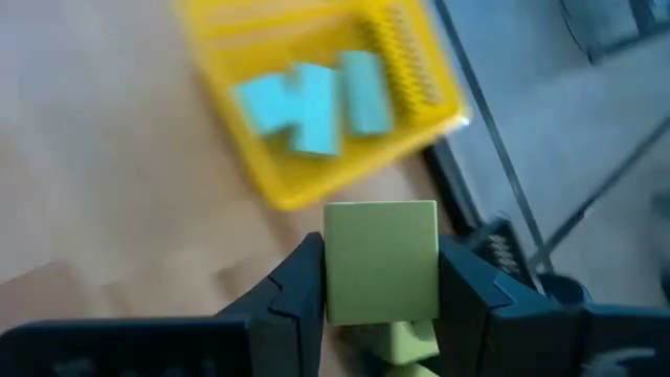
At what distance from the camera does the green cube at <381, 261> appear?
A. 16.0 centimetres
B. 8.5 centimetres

B

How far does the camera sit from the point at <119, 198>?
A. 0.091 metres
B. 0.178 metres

B

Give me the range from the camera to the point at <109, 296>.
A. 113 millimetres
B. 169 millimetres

B

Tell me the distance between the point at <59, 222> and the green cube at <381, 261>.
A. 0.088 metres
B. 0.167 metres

B

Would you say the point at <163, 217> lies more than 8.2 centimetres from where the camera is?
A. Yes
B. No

A

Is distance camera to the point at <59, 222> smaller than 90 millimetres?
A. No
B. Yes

A

